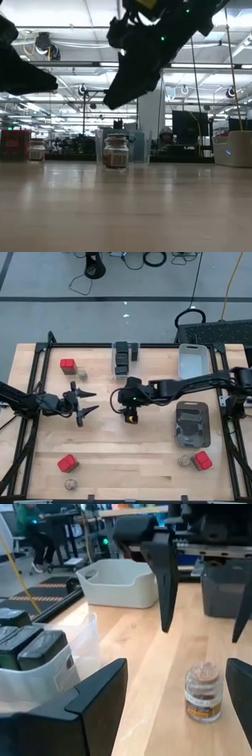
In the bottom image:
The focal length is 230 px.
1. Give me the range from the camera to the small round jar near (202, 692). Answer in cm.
23.0 cm or so.
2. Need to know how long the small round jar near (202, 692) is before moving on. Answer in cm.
Roughly 6.6 cm at its longest.
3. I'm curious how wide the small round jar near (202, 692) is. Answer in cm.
Probably around 3.9 cm.
